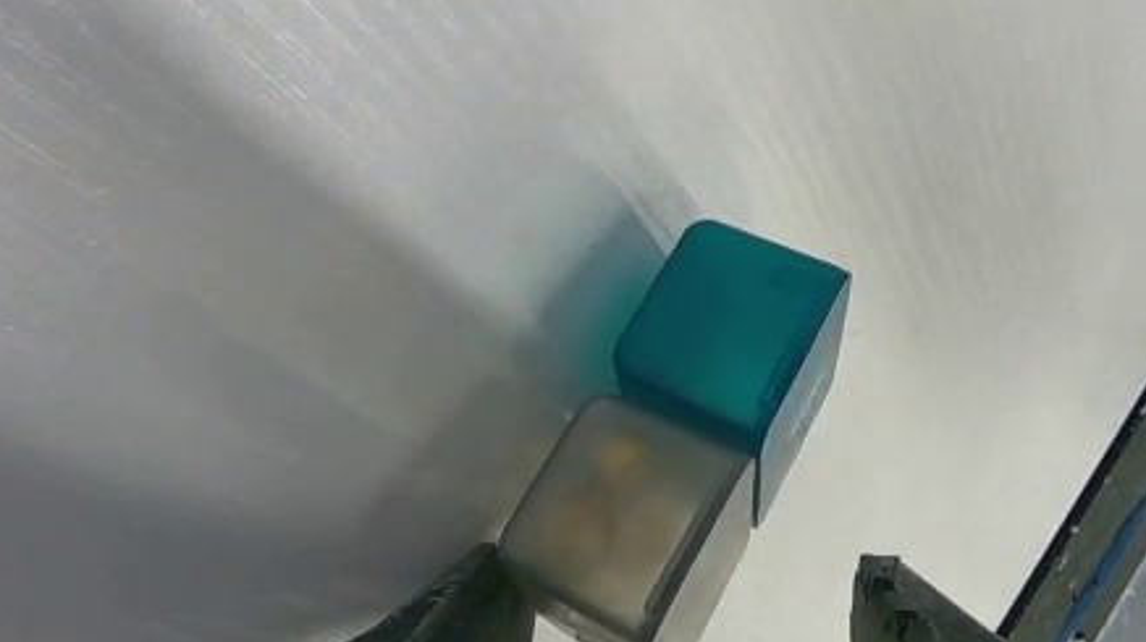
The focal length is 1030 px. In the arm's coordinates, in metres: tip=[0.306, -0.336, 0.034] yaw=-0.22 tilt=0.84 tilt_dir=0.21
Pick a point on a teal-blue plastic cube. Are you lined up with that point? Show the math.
Teal-blue plastic cube: pixel (725, 352)
Spot straight below the gripper: (684, 568)
Gap right in the picture ≈ 0.004 m
Gap up in the picture ≈ 0.035 m
Picture right, in the arm's axes = (cos(yaw), sin(yaw)) = (cos(-0.22), sin(-0.22)) = (0.976, -0.218)
Picture up, in the arm's axes = (-sin(yaw), cos(yaw)) = (0.218, 0.976)
Move = gap right × picture right + gap up × picture up = 0.004 × (0.976, -0.218) + 0.035 × (0.218, 0.976) = (0.012, 0.033) m
Target = tip + move = (0.306, -0.336) + (0.012, 0.033) = (0.318, -0.303) m
Length of the move = √(0.012² + 0.033²) = 0.035 m
Lined up (within 0.02 m)? 0.035 ≥ 0.02, so no
